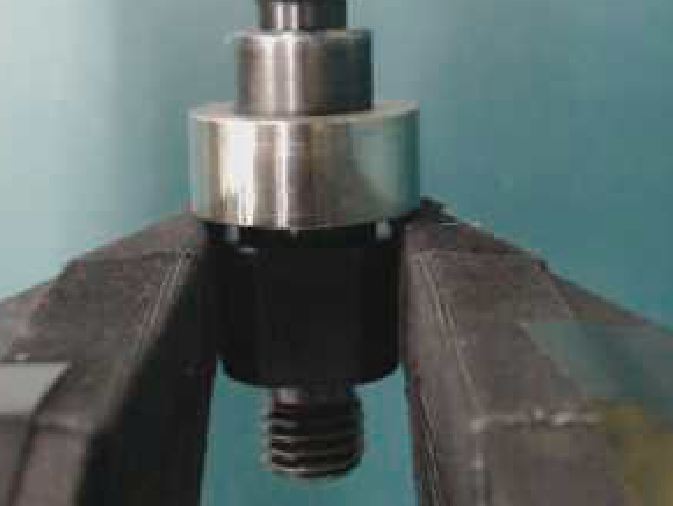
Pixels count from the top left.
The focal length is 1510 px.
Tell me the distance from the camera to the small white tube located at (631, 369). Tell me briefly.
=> This photo doesn't show any small white tube.
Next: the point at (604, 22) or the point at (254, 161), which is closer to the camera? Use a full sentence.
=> Weighing the point at (604, 22) against the point at (254, 161) for camera distance, the nearer is the point at (254, 161).
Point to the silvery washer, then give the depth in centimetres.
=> (300, 165), 13.8 centimetres
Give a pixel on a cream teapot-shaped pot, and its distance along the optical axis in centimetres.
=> I don't see the cream teapot-shaped pot anywhere in the frame.
